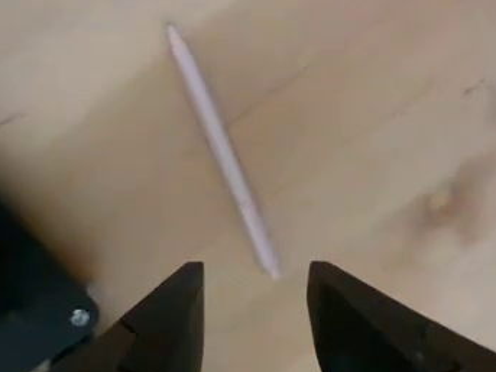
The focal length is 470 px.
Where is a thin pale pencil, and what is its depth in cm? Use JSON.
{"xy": [220, 149], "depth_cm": 24.5}
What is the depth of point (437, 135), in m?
0.248
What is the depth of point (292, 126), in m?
0.243
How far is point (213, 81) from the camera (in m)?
0.233
